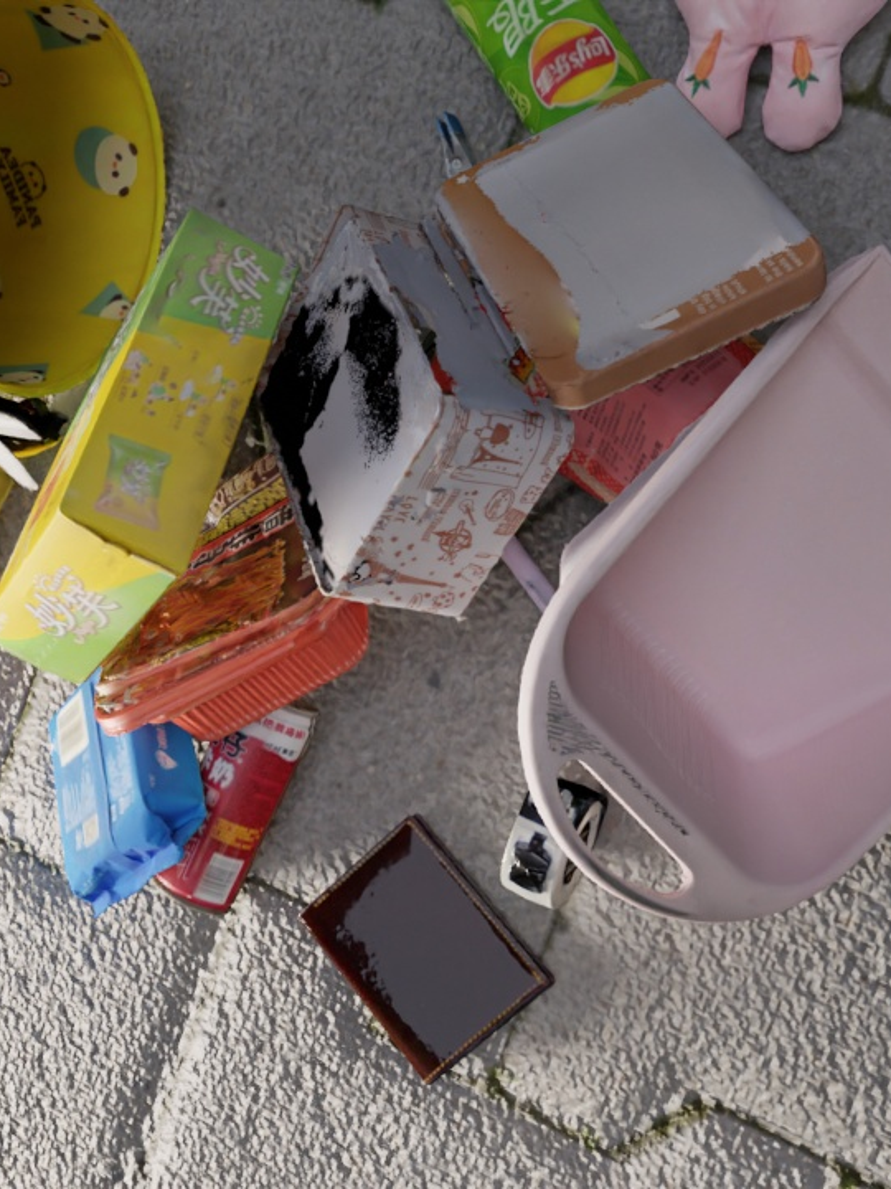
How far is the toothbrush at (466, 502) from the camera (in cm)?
85.5
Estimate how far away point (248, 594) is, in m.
0.810
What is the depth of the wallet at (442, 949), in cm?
86.0
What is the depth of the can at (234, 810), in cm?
89.1
